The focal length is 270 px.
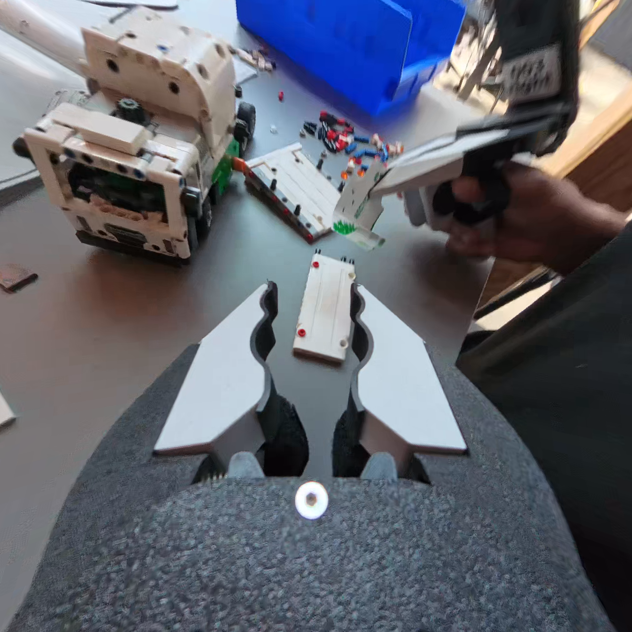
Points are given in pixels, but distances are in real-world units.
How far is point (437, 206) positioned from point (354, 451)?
0.190 m

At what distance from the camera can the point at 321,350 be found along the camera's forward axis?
190 mm

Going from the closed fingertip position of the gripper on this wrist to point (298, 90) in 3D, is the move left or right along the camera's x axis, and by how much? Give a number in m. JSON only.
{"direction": "left", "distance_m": 0.024}

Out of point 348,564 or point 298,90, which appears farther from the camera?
point 298,90

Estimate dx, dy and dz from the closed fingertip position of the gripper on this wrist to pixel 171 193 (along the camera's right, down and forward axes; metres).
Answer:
(-0.079, -0.052, -0.008)

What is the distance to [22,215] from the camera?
184 millimetres

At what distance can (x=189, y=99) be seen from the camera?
154mm

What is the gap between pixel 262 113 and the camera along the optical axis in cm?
31.5

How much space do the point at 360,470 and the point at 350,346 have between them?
0.083 meters

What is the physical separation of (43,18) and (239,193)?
0.248m

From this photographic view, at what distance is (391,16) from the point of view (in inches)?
11.74

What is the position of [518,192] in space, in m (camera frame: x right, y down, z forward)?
(0.162, -0.099, 0.212)

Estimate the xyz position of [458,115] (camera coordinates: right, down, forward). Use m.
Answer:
(0.248, -0.351, 0.464)

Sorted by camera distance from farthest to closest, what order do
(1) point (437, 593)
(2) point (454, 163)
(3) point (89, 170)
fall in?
(2) point (454, 163) → (3) point (89, 170) → (1) point (437, 593)

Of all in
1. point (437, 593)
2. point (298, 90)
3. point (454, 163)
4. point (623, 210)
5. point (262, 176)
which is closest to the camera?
point (437, 593)

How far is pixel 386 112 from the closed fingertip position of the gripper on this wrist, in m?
0.397

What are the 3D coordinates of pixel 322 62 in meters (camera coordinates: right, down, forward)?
(0.010, -0.360, 0.376)

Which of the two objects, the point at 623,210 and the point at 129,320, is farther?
the point at 623,210

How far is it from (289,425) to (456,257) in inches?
9.71

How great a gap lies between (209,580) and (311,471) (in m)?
0.131

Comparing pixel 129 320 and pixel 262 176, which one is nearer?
pixel 129 320

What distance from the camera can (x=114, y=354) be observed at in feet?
0.525

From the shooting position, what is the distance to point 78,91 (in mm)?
225

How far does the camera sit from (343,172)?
0.982 ft

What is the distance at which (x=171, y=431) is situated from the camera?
6.6 centimetres

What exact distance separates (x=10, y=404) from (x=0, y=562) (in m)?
0.068

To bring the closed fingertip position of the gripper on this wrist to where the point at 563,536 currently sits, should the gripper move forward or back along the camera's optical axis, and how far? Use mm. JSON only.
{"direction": "back", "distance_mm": 104}
